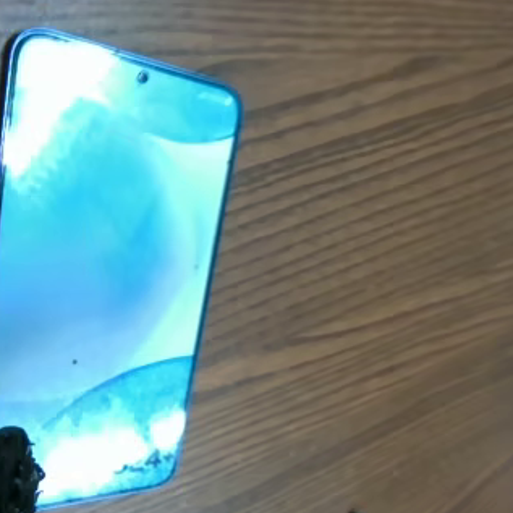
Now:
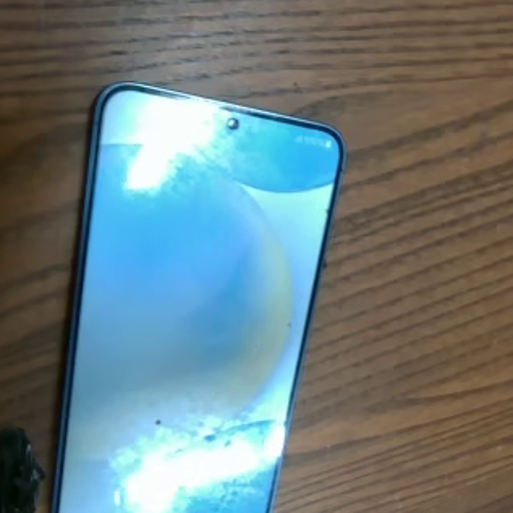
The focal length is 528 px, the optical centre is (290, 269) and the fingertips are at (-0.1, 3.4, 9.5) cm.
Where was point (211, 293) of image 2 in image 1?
[123, 238]
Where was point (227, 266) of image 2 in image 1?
[138, 213]
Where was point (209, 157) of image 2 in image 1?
[121, 107]
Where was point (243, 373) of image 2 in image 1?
[153, 313]
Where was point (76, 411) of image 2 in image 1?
out of view
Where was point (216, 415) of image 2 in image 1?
[128, 355]
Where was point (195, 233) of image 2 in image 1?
[108, 181]
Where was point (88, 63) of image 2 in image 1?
out of view
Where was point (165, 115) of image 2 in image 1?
[79, 64]
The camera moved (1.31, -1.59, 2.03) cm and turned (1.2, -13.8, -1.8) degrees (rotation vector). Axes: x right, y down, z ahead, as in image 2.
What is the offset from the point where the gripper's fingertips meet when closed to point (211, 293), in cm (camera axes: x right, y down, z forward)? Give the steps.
Match in image 1: (123, 238)
Lens distortion: small
Corrected for the turn = (123, 238) rotated by (-1.2, 13.8, 1.8) degrees = (256, 247)
Shift in y = 247 - 293 = -46 px
Pixels from centre = 247 - 269 = -22 px
Depth = (focal length * move down - pixels from centre * move ahead) / shift = (528 * (-1.59) - (-22) * 2.03) / (-46) = (-839.52 - (-44.66)) / (-46) = -794.86 / (-46) = 17.3 cm
Right of the camera = (x - centre x) * depth / focal length = (211 - 290) * 17.3 / 528 = -2.6 cm
Down from the camera = (y - centre y) * depth / focal length = (293 - 269) * 17.3 / 528 = 0.8 cm
Offset = (right, down, depth) - fingertips = (-2.6, 0.8, 17.3) - (-0.1, 3.4, 9.5) = (-2.5, -2.6, 7.8) cm
Between the fingers? no
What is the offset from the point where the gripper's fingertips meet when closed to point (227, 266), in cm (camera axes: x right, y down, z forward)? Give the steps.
Match in image 1: (138, 213)
Lens distortion: small
Corrected for the turn = (138, 213) rotated by (-1.2, 13.8, 1.8) degrees = (271, 224)
Shift in x = 271 - 227 = 44 px
Pixels from centre = 271 - 290 = -19 px
Depth = (focal length * move right - pixels from centre * move ahead) / shift = (528 * 1.31 - (-19) * 2.03) / 44 = (691.68 - (-38.57)) / 44 = 730.25 / 44 = 16.6 cm
Right of the camera = (x - centre x) * depth / focal length = (227 - 290) * 16.6 / 528 = -2.0 cm
Down from the camera = (y - centre y) * depth / focal length = (266 - 269) * 16.6 / 528 = -0.1 cm
Offset = (right, down, depth) - fingertips = (-2.0, -0.1, 16.6) - (-0.1, 3.4, 9.5) = (-1.9, -3.5, 7.1) cm
Between the fingers? no
